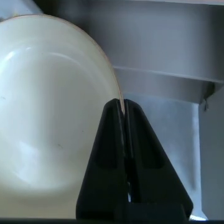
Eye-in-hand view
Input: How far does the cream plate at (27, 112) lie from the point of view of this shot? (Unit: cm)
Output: 16.5 cm.
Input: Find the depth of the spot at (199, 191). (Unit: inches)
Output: 33.4 in.
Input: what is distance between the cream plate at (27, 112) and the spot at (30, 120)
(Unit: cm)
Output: 0.7 cm.
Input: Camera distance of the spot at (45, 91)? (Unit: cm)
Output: 16.2 cm.
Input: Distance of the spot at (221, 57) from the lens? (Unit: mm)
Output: 510 mm.
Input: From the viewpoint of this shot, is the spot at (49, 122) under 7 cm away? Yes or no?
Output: No.
